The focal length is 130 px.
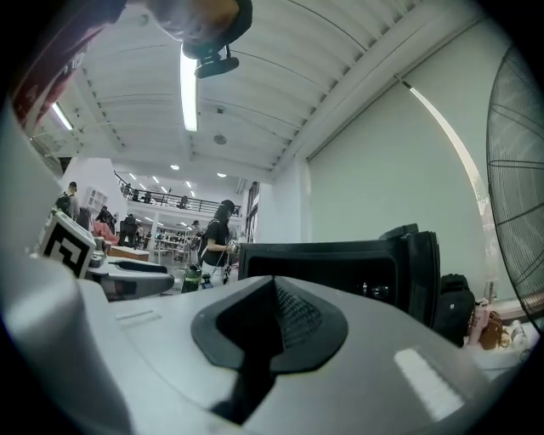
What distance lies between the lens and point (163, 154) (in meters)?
2.130

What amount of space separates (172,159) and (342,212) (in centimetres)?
333.7

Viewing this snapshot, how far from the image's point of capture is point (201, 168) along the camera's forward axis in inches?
99.03

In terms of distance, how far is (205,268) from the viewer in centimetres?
125.6

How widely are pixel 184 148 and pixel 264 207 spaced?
2300 mm

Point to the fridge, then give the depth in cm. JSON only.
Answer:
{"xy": [340, 256], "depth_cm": 21.7}

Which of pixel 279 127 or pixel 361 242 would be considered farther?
pixel 279 127

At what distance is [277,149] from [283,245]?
248.7 cm

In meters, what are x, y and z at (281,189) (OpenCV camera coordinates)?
(0.142, -0.497, 2.522)

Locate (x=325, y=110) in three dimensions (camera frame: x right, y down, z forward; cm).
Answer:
(67.1, -136.0, 133.4)

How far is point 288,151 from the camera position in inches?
89.62

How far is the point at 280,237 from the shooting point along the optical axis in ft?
7.415

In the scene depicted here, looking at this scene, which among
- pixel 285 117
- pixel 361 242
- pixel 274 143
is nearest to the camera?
pixel 361 242

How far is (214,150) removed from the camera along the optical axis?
2360 mm

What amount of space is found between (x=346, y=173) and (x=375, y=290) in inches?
57.34

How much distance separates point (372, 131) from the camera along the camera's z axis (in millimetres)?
1017

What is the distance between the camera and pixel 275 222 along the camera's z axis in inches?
100.21
